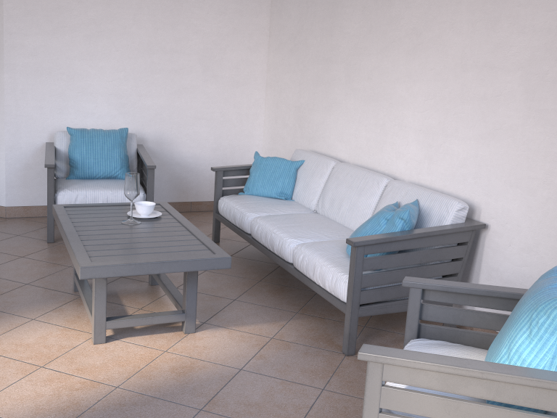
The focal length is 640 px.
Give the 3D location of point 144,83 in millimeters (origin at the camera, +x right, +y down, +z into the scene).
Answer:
(-1175, -1099, 5610)

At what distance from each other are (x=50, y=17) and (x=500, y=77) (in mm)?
3647

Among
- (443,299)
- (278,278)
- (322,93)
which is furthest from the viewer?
(322,93)

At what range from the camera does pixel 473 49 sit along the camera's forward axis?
137 inches

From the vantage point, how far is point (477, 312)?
8.21 ft

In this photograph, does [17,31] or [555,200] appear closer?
[555,200]

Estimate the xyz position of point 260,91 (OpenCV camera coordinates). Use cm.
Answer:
(-17, -112, 606)

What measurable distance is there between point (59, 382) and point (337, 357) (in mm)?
1304

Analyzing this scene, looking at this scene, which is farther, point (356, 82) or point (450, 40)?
point (356, 82)

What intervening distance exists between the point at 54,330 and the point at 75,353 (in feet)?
0.98

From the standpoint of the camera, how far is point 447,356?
1.85m

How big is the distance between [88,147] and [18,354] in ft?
7.85

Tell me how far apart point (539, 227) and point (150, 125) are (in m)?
3.64

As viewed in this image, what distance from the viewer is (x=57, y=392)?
271 cm

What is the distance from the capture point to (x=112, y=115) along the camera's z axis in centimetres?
556

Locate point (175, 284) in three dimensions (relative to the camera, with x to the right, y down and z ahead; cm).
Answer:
(-65, 47, 410)

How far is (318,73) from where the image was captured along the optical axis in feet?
16.8

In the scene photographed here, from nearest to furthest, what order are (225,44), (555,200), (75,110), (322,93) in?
(555,200), (322,93), (75,110), (225,44)

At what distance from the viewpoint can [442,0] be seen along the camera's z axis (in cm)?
370

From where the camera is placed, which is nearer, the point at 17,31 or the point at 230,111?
the point at 17,31

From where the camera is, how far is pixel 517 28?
319cm

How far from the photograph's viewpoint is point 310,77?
5.24 meters

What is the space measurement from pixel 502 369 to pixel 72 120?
4519 millimetres
